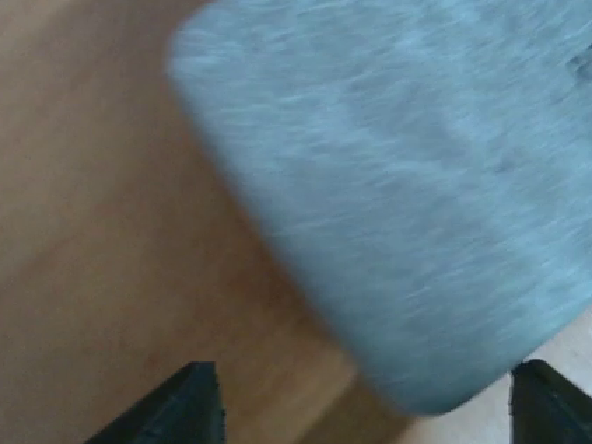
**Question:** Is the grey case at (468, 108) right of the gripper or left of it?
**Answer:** The grey case at (468, 108)? right.

